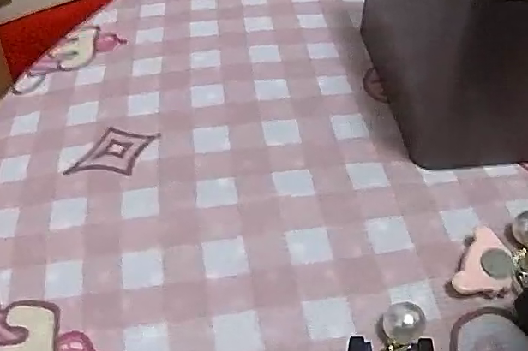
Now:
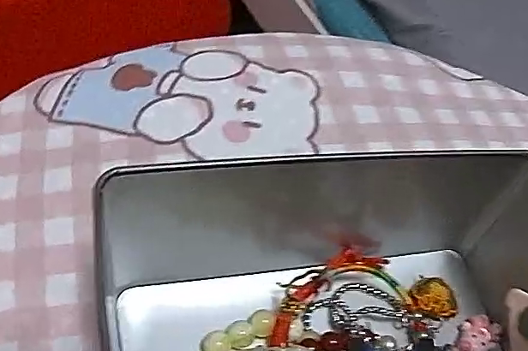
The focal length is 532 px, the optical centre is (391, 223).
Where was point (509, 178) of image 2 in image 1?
out of view
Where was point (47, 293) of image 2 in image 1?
[301, 22]
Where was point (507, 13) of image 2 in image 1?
out of view
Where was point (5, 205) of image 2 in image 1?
out of view
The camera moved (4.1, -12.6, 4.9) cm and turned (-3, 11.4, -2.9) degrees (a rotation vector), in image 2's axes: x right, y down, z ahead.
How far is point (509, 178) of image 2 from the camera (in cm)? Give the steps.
Match in image 1: out of view, so can't triangulate
Depth by eye ≈ 18.4 cm
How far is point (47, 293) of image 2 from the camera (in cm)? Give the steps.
Match in image 1: (301, 22)
Lens distortion: too large to triangulate
Depth by eye ≈ 15.3 cm
